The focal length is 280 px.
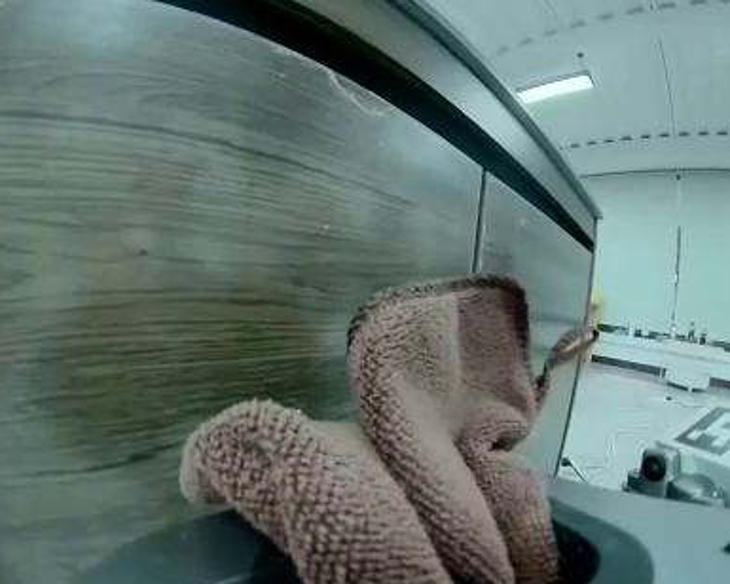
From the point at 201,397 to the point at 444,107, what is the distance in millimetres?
237

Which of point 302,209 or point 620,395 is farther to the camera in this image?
point 620,395

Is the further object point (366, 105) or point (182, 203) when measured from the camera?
point (366, 105)

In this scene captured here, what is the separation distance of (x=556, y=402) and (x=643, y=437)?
121.1cm

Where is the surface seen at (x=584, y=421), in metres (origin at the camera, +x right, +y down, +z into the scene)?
(1.111, 0.665, 1.093)

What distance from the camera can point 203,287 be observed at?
124mm

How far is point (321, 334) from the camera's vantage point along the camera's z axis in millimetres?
157

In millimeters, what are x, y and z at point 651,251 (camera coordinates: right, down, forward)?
(3352, -627, 2377)

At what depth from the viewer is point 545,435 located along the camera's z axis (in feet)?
1.189

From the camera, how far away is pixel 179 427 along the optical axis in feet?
0.382

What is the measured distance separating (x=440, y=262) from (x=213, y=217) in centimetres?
14.7

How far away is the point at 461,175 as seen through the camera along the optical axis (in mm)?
214

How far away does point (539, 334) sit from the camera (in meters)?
0.315

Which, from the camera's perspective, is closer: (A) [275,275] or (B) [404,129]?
(A) [275,275]

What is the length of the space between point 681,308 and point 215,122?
4045 millimetres

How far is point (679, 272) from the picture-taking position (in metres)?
2.064

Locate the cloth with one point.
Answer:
(418, 471)

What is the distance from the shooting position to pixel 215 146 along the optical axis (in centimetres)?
12.2
